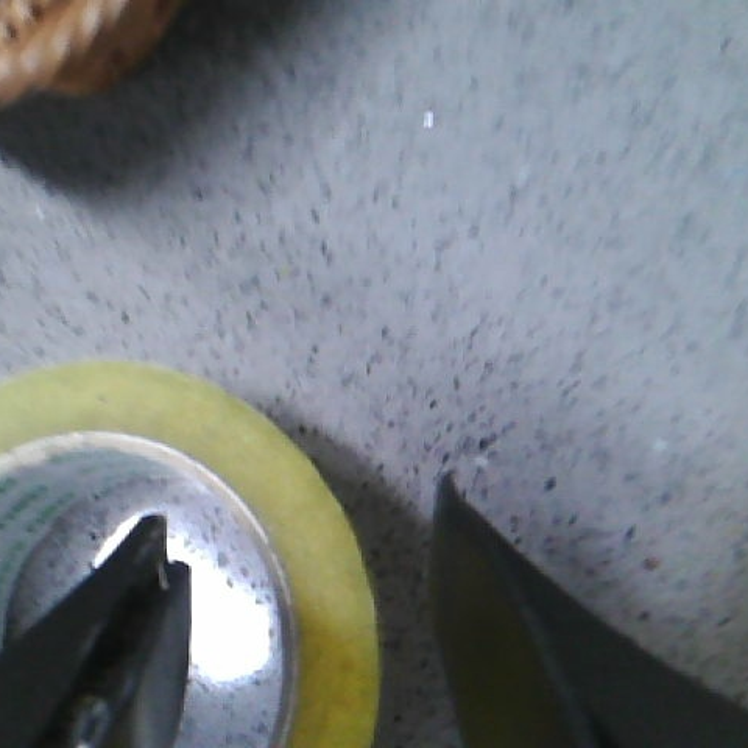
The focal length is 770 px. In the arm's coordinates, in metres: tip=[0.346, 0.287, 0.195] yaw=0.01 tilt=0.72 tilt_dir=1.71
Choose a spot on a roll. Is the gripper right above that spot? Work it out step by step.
Roll: pixel (326, 592)
Going straight down, the gripper lands at: (326, 580)
Error right in the picture ≈ 0.000 m
Error up in the picture ≈ -0.002 m
Picture right, in the arm's axes = (cos(yaw), sin(yaw)) = (cos(0.01), sin(0.01)) = (1.000, 0.010)
Picture up, in the arm's axes = (-sin(yaw), cos(yaw)) = (-0.010, 1.000)
Move = error right * picture right + error up * picture up = 0.000 * (1.000, 0.010) + (-0.002) * (-0.010, 1.000) = (0.000, -0.002) m
Goal = tip + move = (0.346, 0.287) + (0.000, -0.002) = (0.346, 0.285) m
Distance to move = sqrt(0.000^2 + (-0.002)^2) = 0.002 m
Lined up (within 0.02 m)? 0.002 < 0.02, so yes
